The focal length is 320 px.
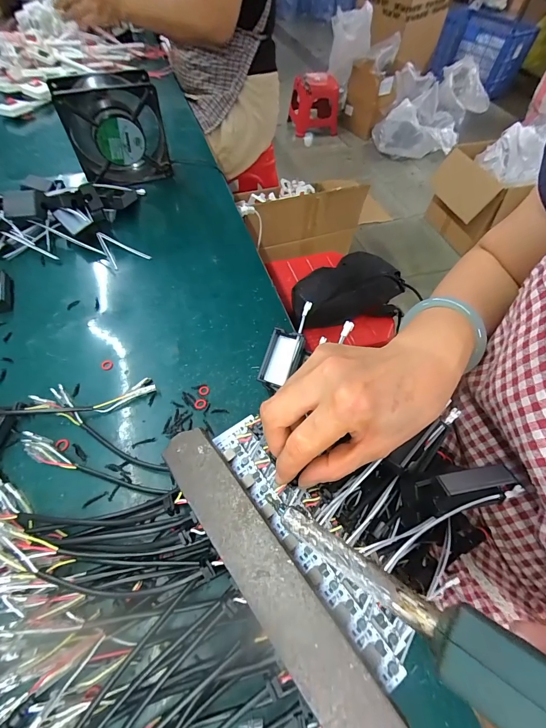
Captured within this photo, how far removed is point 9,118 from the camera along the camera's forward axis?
0.553 meters

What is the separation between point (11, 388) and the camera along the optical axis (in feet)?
0.980

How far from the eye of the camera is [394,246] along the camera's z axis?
152.4 cm

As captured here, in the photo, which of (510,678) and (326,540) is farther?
(326,540)

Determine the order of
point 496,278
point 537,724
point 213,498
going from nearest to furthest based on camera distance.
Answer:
1. point 537,724
2. point 213,498
3. point 496,278

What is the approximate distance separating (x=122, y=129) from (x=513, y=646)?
576 millimetres

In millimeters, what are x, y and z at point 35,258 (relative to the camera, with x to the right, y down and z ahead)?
(-288, -127, 387)

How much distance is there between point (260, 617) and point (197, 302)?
29.6 centimetres

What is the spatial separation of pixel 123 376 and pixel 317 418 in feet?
0.705

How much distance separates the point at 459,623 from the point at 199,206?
521mm

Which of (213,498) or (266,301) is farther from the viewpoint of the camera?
(266,301)

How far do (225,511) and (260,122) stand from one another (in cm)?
117.2

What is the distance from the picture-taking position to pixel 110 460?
26.9 centimetres

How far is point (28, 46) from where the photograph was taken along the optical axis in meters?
0.654

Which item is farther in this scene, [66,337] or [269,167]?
[269,167]

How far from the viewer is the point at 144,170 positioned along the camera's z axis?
1.563 feet

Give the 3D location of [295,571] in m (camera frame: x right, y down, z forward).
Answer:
(0.013, 0.123, 0.190)

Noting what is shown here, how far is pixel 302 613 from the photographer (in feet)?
0.592

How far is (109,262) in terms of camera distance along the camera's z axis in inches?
15.30

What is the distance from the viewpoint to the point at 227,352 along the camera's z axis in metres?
0.334

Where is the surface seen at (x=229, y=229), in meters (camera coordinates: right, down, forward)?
(-0.061, -0.188, 0.447)

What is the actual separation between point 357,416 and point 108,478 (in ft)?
0.693

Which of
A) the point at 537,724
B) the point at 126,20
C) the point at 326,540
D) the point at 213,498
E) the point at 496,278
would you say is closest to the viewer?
the point at 537,724
